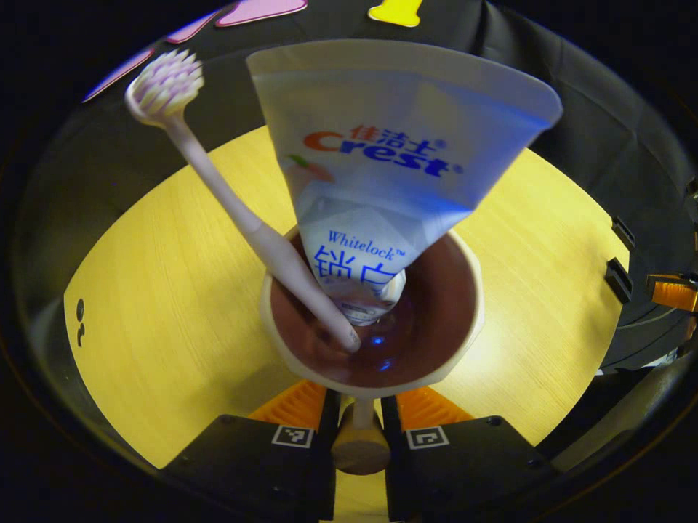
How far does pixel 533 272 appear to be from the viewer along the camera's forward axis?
8.19 inches

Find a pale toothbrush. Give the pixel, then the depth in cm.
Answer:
(226,196), 6.7 cm

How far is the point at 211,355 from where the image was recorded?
0.587 ft

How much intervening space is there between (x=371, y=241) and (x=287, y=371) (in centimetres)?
17.2

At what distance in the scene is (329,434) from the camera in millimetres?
69

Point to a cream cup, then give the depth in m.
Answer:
[459, 349], 0.072 m

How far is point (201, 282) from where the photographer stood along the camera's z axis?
8.58 inches

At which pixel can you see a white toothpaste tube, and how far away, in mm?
[393, 152], 44 mm

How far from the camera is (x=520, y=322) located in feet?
0.601

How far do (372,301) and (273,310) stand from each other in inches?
1.58

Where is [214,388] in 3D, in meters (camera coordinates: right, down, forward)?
(-0.132, 0.136, 0.163)

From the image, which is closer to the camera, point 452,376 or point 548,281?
point 452,376

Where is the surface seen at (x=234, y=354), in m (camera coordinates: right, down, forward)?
(-0.108, 0.097, 0.181)

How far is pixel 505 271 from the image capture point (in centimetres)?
21.0

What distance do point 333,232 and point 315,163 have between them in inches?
0.89

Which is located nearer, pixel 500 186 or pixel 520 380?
pixel 520 380

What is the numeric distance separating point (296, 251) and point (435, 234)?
0.156 ft

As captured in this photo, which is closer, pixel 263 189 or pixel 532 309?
pixel 532 309

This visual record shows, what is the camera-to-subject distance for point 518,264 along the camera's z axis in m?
0.214

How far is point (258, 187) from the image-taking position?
0.287 metres
